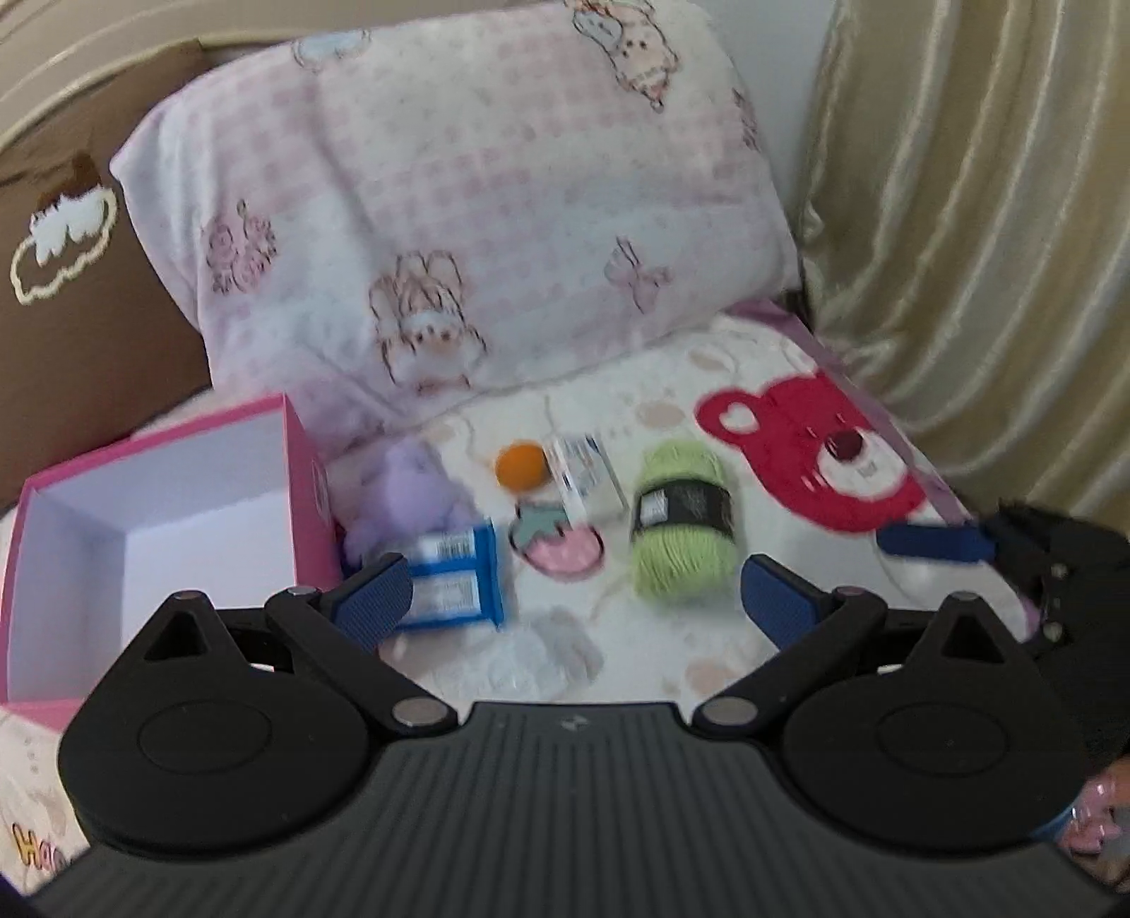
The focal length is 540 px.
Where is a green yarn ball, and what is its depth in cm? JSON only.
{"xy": [682, 537], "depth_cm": 34.9}
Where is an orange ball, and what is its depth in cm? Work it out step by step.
Position in the image: (521, 465)
Edge pixels: (497, 479), (545, 455)
Apparent size = sqrt((545 - 497)^2 + (479 - 455)^2) = 54 px
Actual size: about 4.4 cm
Distance = focal length * actual size / apparent size = 540 * 4.4 / 54 = 44.0 cm
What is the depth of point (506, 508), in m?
0.430
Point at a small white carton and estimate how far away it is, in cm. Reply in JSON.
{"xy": [587, 473], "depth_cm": 43.1}
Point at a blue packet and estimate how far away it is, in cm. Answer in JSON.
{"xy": [460, 586], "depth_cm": 36.4}
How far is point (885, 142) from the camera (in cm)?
61.0
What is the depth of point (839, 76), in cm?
59.8
